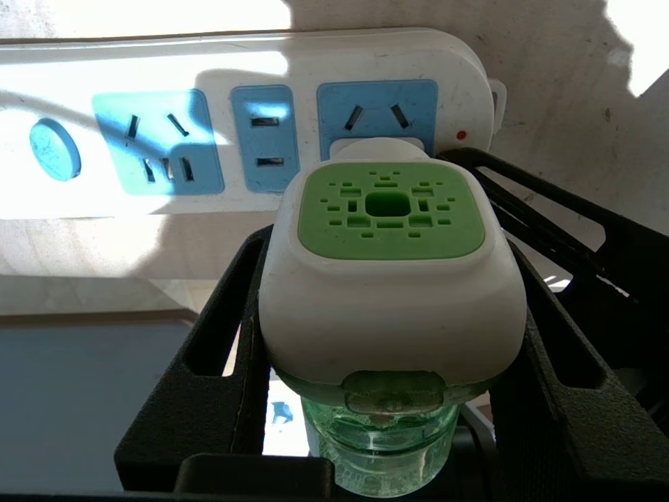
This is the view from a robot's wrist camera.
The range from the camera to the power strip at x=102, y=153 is 14.8 cm.
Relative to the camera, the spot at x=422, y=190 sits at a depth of 9.4 cm.
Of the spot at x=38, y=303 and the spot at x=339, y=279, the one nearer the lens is the spot at x=339, y=279.
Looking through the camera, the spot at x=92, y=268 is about 21.5 cm away.
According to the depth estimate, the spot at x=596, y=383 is 7.8 cm from the camera.
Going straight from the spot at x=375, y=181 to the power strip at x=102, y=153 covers 10.1 cm.
